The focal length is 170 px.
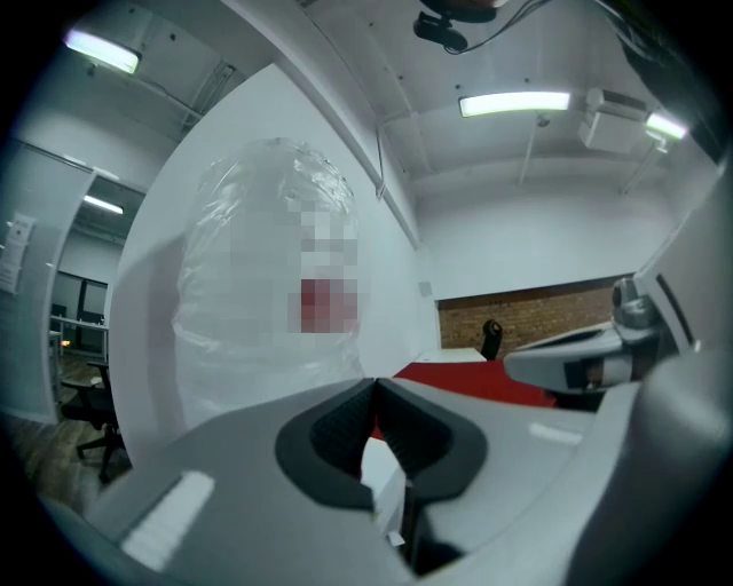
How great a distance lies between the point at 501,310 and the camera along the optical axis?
5.593 feet

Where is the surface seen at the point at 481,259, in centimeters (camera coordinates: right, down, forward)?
(131.7, -38.6, 177.0)

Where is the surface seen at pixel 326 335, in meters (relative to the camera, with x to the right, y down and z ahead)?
(-0.131, 0.140, 0.539)

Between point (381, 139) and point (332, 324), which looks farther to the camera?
point (381, 139)

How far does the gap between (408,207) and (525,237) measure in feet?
4.70

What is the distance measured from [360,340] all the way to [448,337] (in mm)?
1619

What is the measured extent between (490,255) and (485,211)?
585 mm

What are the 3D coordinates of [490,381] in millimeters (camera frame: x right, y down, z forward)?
(620, 450, 705)

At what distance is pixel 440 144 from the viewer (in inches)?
54.06

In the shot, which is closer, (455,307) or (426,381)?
(426,381)

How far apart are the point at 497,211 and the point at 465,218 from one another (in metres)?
0.42

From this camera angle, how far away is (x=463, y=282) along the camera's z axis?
1.84 metres

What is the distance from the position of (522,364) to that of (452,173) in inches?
93.14

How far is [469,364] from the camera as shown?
106.2cm

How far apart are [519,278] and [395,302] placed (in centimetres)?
157.3

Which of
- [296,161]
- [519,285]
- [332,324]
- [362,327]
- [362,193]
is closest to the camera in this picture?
[296,161]

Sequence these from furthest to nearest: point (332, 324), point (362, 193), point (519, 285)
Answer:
point (519, 285) > point (362, 193) > point (332, 324)

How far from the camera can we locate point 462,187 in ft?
6.25

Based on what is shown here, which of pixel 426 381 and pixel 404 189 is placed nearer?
pixel 426 381

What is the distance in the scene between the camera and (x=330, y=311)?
0.57m

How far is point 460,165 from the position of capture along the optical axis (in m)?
1.58

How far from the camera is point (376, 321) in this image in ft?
2.83

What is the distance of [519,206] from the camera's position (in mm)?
1579
